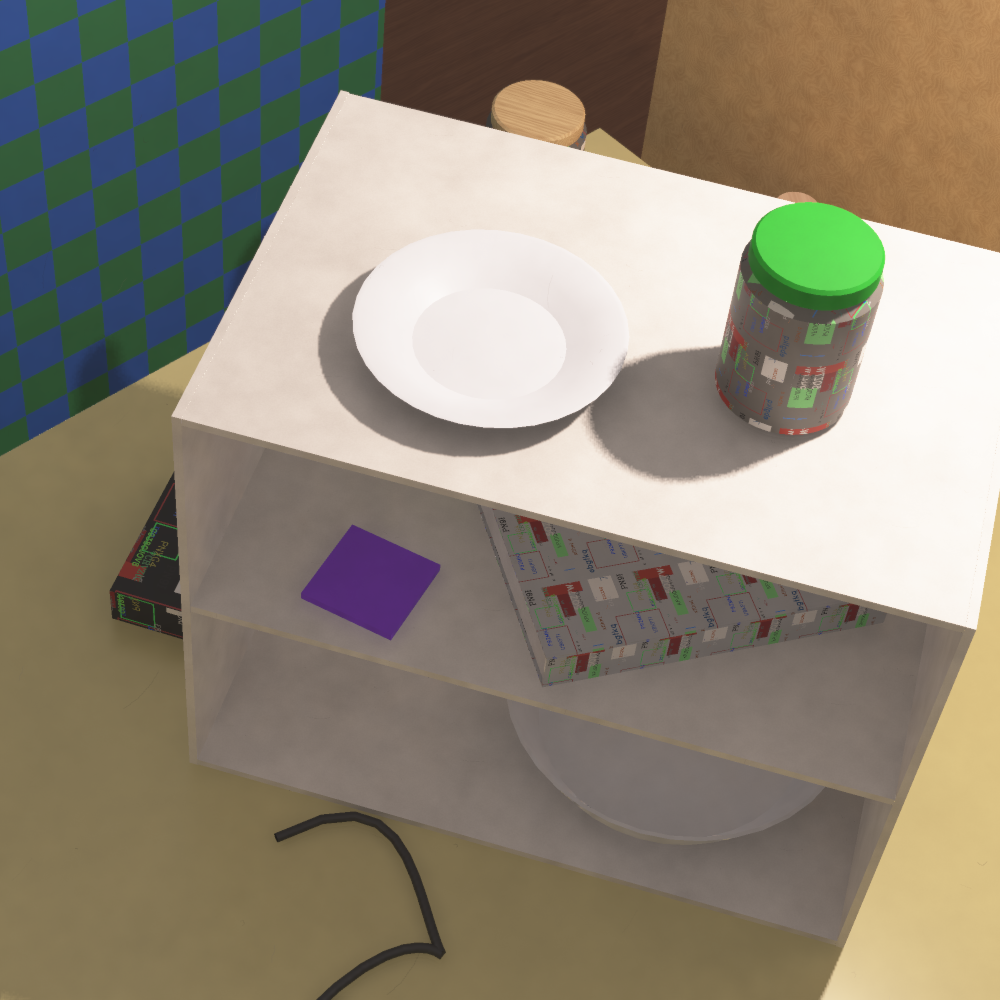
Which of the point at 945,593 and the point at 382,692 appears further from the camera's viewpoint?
the point at 382,692

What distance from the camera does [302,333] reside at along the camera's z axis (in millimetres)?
1254

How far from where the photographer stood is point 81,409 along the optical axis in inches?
86.17

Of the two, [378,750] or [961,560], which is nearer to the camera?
[961,560]

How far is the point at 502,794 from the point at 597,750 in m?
0.075

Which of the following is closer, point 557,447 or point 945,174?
point 557,447

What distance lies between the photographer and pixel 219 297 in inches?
87.88

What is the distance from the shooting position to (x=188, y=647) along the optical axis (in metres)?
1.370

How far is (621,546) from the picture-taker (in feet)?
4.451

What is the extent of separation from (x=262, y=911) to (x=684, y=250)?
0.505 m

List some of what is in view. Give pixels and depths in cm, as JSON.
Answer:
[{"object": "tile", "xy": [370, 582], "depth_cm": 135.2}]

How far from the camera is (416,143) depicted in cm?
137.0

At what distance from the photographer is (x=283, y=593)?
134.8 centimetres

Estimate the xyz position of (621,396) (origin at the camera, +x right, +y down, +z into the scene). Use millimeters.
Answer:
(70, -60, 1243)

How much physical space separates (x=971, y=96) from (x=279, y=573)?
705 mm

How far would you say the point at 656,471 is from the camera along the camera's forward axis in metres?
1.208

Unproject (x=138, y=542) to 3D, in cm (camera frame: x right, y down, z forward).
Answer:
(-25.9, 3.0, 154.8)

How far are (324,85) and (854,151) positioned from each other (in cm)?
58.0
